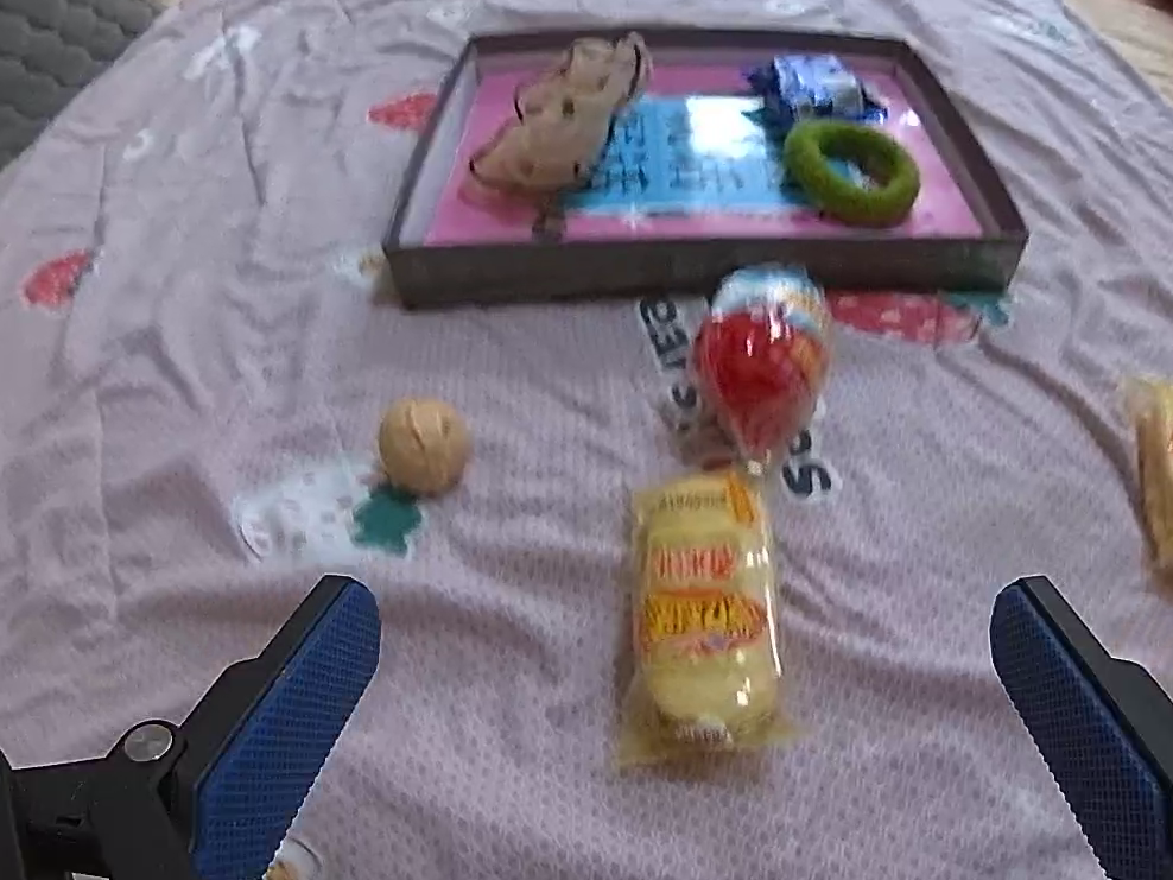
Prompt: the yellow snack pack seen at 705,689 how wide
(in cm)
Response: 3.9 cm.

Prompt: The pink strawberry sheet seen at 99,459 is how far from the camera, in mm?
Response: 240 mm.

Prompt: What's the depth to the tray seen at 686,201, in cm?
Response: 37.3 cm.

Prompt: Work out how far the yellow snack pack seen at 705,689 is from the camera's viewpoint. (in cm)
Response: 18.1 cm.

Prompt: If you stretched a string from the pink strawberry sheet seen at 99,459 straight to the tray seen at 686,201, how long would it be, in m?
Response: 0.313 m.

